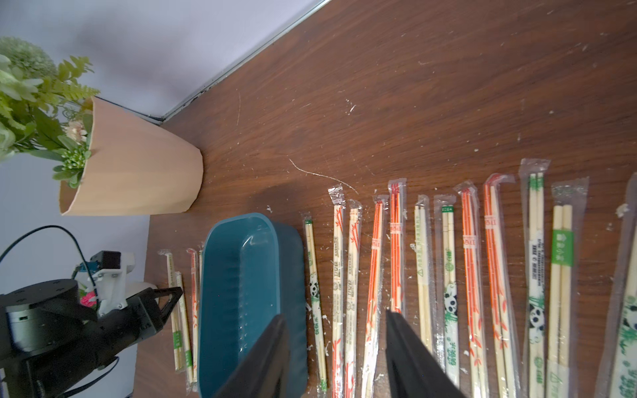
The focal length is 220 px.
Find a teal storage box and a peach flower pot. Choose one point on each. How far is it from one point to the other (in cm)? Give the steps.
Teal storage box: at (241, 293), depth ~ 37.9 cm
Peach flower pot: at (131, 172), depth ~ 38.7 cm
Gap in the image plane ~ 27.4 cm
Depth gap = 38.7 - 37.9 = 0.8 cm
Straight-line distance = sqrt(gap in the image plane**2 + depth gap**2) = sqrt(27.4**2 + 0.8**2) = 27.4 cm
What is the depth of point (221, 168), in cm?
49.1
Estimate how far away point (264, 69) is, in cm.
47.6
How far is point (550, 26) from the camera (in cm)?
22.5
